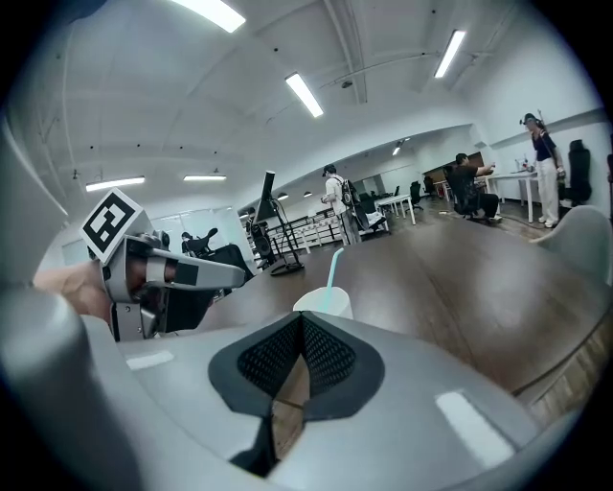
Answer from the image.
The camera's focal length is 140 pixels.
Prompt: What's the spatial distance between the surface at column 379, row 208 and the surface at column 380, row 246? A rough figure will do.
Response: 3.1 metres

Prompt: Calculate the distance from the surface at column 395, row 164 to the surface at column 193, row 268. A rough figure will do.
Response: 6.1 metres

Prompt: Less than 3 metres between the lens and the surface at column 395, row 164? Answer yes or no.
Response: no

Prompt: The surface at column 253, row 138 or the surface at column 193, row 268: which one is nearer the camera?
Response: the surface at column 193, row 268

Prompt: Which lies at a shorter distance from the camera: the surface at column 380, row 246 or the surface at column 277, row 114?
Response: the surface at column 380, row 246

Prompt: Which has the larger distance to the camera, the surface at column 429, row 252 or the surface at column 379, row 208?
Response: the surface at column 379, row 208

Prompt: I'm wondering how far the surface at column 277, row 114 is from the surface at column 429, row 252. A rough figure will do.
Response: 4.1 metres

